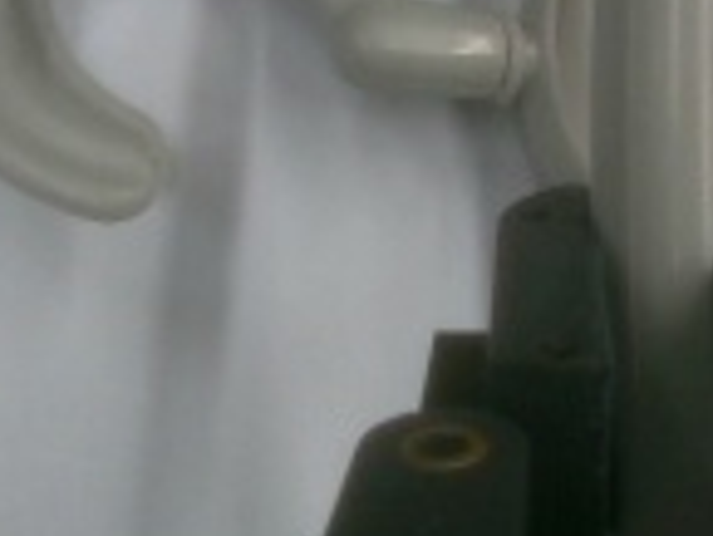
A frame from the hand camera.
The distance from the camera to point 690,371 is 8.9 centimeters.
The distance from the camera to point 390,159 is 17.7 centimeters.
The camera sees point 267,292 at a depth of 16.7 centimeters.
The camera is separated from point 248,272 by 16.7 centimeters.
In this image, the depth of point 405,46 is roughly 16.4 centimeters.
